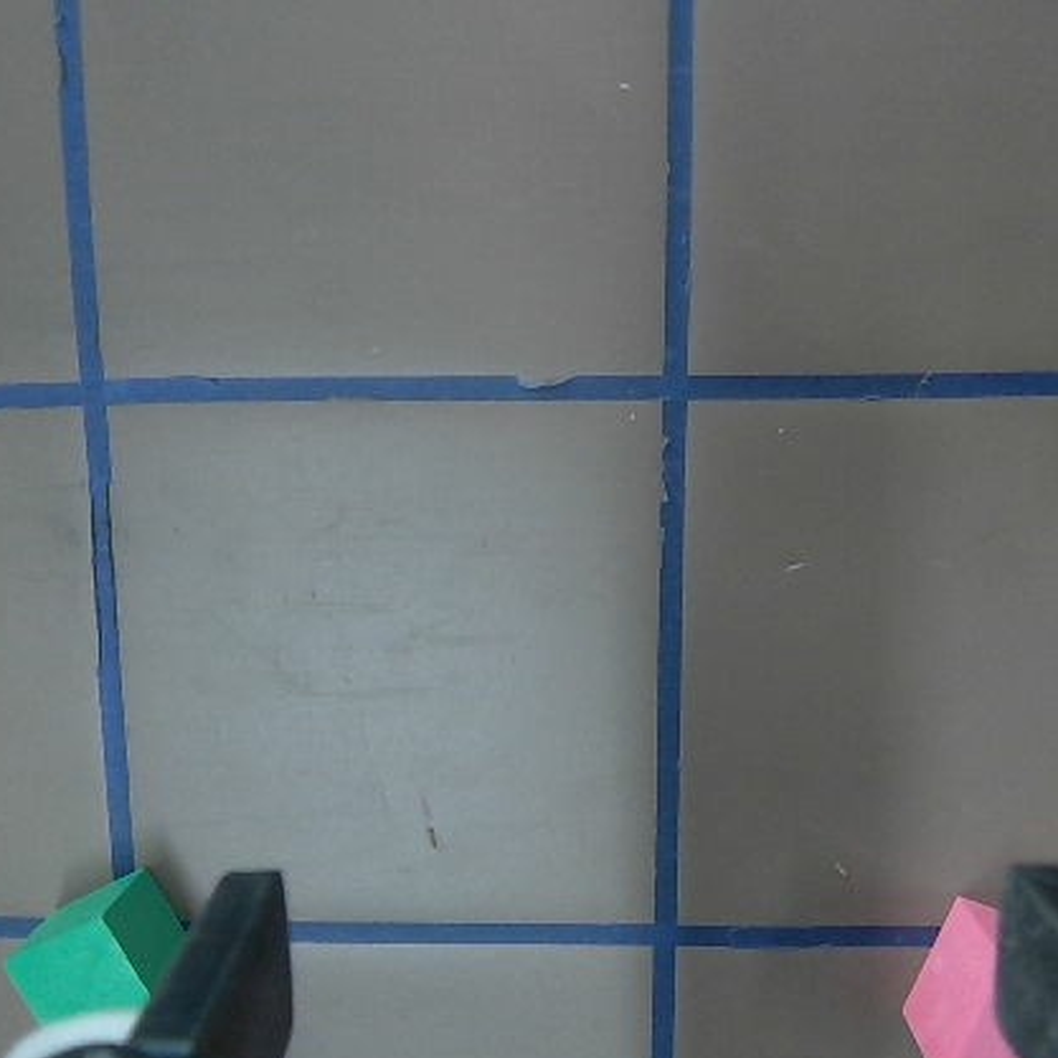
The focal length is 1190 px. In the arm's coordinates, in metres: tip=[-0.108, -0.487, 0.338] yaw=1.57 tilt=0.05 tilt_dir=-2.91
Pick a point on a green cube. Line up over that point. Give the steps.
Green cube: at (97, 957)
Spot straight below the gripper: (613, 574)
Error right in the image ≈ -0.210 m
Error up in the image ≈ -0.148 m
Image right, in the arm's axes = (cos(yaw), sin(yaw)) = (cos(1.57), sin(1.57)) = (0.001, 1.000)
Image up, in the arm's axes = (-sin(yaw), cos(yaw)) = (-1.000, 0.001)
Move = error right · image right + error up · image up = -0.210 · (0.001, 1.000) + (-0.148) · (-1.000, 0.001) = (0.148, -0.210) m
Goal = tip + move = (-0.108, -0.487) + (0.148, -0.210) = (0.040, -0.697) m
Length of the move = √(0.148² + (-0.210)²) = 0.257 m
Already lined up (within 0.02 m)? 0.257 ≥ 0.02, so no
